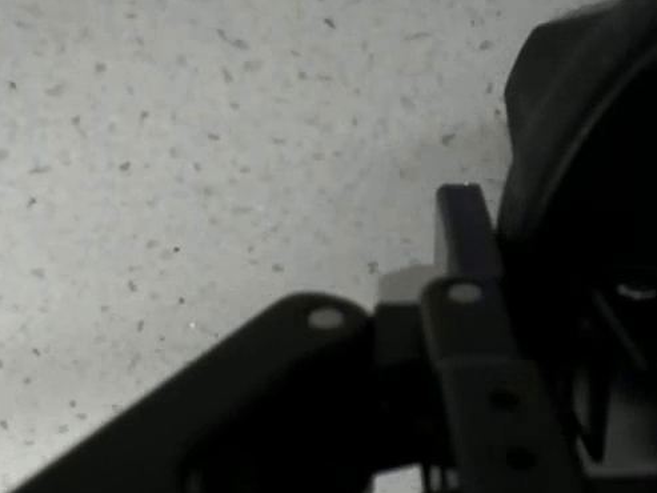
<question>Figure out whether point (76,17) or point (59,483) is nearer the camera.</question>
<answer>point (59,483)</answer>
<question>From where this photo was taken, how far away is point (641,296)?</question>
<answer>approximately 13.0 cm</answer>
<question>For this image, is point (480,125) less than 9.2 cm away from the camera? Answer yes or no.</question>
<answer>no</answer>
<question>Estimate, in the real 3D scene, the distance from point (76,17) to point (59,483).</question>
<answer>approximately 12.3 cm</answer>
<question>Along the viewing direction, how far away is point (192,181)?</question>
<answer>approximately 21.5 cm</answer>
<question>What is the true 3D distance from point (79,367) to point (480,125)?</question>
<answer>approximately 11.4 cm</answer>
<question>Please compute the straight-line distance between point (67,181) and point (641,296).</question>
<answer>approximately 13.2 cm</answer>
